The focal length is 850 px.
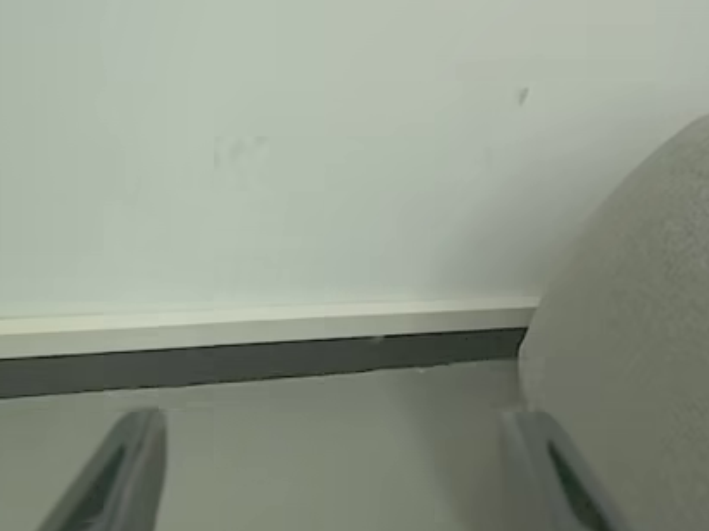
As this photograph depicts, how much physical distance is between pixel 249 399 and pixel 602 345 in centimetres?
27.6

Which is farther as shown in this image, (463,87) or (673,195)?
(463,87)

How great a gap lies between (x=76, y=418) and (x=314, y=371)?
192mm

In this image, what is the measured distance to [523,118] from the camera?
23.97 inches

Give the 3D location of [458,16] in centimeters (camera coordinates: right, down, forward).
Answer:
(6.3, -14.9, 54.2)

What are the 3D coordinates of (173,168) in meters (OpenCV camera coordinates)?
(-0.112, -0.059, 0.533)

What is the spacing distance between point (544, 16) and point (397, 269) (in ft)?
0.67

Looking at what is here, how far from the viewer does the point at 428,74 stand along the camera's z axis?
1.830 ft

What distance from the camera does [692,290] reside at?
44.7cm

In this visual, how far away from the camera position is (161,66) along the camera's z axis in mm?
492

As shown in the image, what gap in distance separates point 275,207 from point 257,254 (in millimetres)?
38

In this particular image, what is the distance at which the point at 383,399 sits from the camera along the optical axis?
0.68 m

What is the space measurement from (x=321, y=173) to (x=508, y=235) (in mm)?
179

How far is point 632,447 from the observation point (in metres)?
0.47

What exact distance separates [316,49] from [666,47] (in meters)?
0.26

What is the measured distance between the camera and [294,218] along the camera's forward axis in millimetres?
590

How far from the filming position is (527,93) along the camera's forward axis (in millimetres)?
597

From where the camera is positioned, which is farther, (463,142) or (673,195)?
(463,142)

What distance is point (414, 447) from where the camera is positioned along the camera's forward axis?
2.122 ft

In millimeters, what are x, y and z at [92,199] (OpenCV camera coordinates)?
(-162, -40, 526)
